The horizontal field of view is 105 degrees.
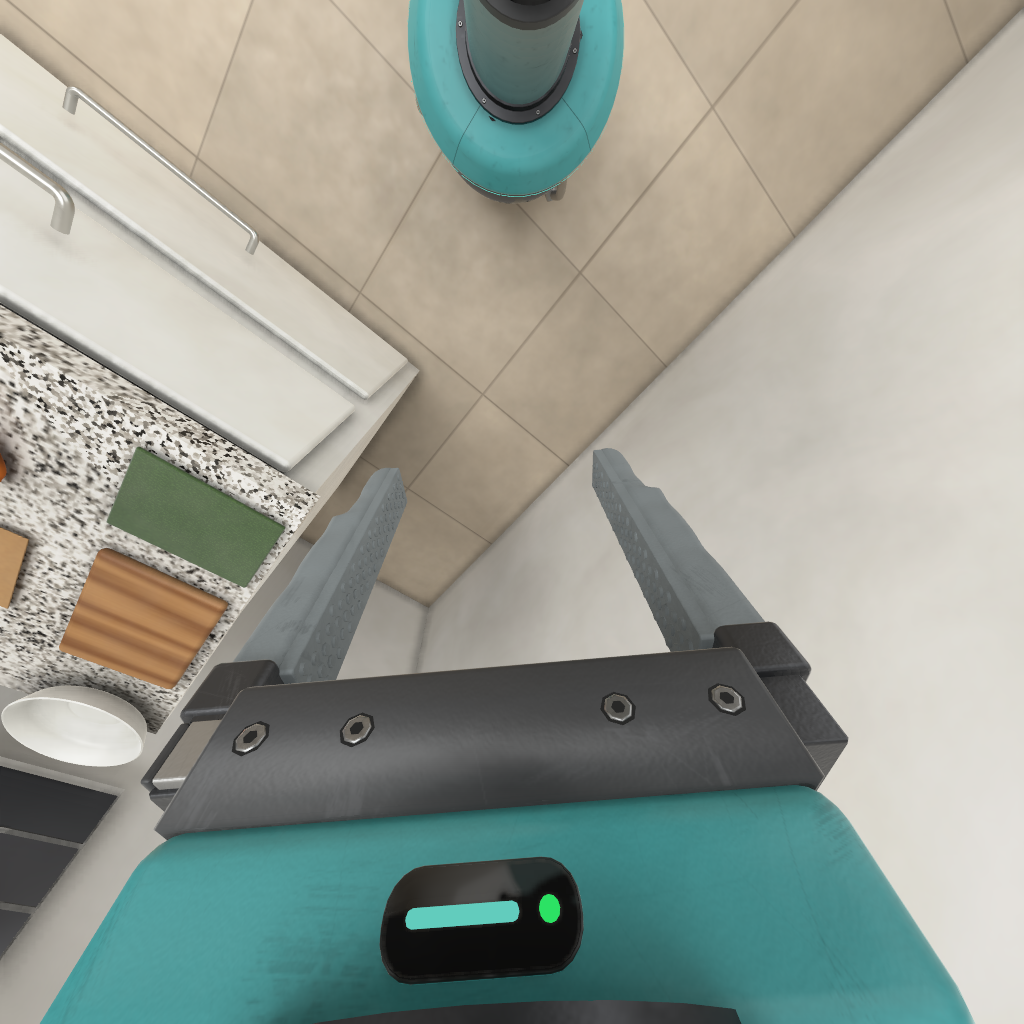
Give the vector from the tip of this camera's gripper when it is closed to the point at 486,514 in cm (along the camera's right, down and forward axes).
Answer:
(-9.3, 2.5, 134.8)

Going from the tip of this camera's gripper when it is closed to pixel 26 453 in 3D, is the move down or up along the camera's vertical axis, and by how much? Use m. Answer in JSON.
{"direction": "up", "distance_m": 0.046}

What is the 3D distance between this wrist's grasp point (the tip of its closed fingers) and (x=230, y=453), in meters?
0.419

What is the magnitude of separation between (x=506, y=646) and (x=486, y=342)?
0.905 meters

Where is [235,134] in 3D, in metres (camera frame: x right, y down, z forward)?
(-0.671, -0.915, 0.945)

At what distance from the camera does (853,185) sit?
3.322 feet

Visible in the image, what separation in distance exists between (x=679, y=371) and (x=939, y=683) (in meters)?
0.986

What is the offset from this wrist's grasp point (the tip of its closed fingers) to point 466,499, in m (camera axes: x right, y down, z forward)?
(-0.167, -0.032, 1.311)

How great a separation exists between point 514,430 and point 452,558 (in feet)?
1.979

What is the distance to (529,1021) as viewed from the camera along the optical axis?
2.7cm

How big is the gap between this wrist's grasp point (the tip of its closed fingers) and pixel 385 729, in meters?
0.122

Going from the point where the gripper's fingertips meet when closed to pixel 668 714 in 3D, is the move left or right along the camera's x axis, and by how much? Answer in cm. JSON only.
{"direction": "right", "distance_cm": 2.8}

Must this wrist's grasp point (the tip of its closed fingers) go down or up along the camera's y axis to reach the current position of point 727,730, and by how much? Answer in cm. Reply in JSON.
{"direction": "down", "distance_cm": 4.4}

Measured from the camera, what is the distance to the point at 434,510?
1498 mm

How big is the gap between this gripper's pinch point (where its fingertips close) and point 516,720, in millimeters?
122

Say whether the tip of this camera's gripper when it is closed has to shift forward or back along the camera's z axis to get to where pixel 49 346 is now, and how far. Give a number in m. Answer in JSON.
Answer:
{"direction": "forward", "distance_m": 0.213}

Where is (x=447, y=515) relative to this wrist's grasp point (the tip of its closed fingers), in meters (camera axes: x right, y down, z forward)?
(-0.244, 0.029, 1.344)

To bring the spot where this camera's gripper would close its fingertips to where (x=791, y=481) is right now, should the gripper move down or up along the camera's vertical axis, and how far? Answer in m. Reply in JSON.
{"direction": "up", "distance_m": 0.037}

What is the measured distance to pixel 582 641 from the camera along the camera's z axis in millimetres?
848

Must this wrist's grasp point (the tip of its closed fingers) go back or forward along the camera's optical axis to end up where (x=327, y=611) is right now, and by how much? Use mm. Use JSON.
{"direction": "back", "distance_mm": 74}
